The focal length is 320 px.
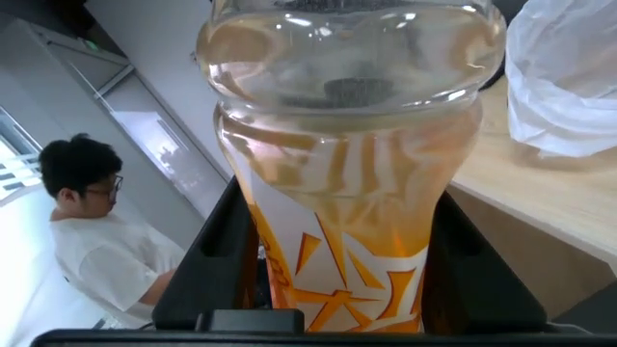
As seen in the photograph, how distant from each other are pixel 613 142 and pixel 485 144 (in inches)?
8.68

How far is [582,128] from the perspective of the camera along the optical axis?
36.9 cm

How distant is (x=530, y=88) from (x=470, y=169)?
0.472 feet

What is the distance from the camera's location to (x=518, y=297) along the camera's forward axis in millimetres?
68

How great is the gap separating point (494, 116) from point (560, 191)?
29.6 cm

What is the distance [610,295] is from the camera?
1107 mm

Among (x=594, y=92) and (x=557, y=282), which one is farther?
(x=557, y=282)

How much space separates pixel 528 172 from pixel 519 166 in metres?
0.025

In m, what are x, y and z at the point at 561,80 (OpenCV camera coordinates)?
(0.381, -0.141, 0.463)

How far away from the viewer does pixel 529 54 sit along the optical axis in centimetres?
46.2

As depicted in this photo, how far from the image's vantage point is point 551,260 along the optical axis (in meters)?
1.109

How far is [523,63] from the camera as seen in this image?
1.487ft

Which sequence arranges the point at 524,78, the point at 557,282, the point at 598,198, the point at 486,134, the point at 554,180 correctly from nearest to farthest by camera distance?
the point at 598,198
the point at 554,180
the point at 524,78
the point at 486,134
the point at 557,282

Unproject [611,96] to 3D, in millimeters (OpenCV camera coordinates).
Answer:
(381, -97, 389)

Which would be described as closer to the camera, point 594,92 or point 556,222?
point 556,222

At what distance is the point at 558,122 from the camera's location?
1.284 ft

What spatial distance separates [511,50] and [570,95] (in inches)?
4.04

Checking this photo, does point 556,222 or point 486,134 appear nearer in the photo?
point 556,222

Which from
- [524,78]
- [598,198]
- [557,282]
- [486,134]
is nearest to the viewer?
[598,198]

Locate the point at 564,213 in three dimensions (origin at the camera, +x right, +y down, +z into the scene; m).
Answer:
(0.270, 0.040, 0.325)

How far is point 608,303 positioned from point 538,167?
112.6 centimetres

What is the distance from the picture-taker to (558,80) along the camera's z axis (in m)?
0.462

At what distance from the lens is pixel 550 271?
1129mm
